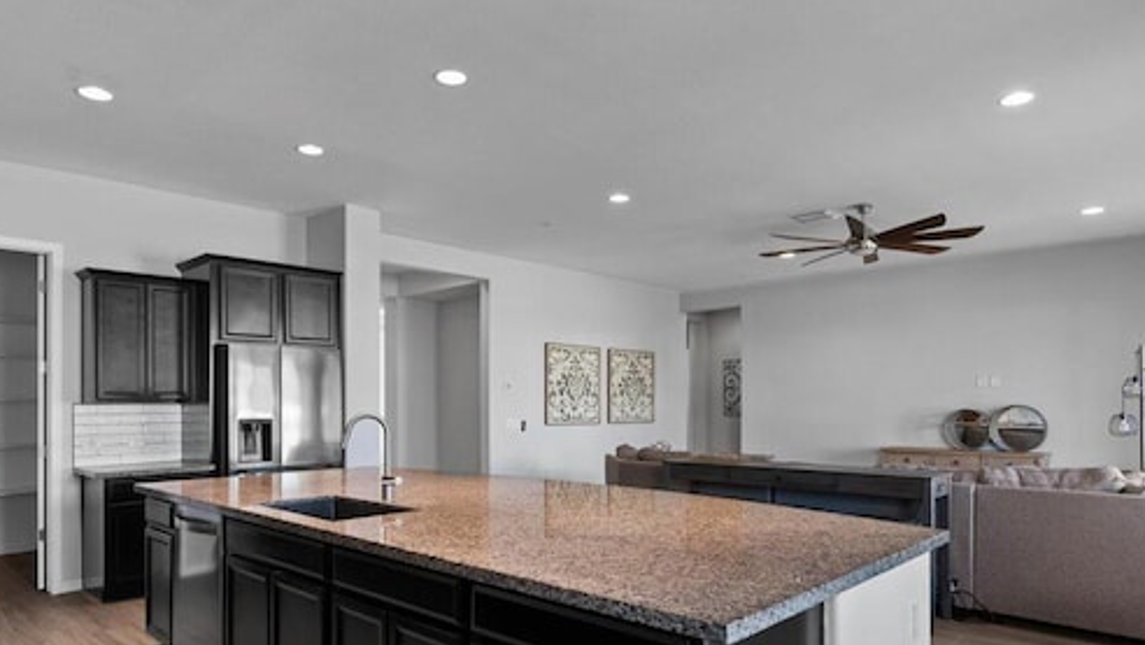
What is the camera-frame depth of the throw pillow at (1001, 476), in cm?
441.8
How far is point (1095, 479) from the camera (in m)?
4.20
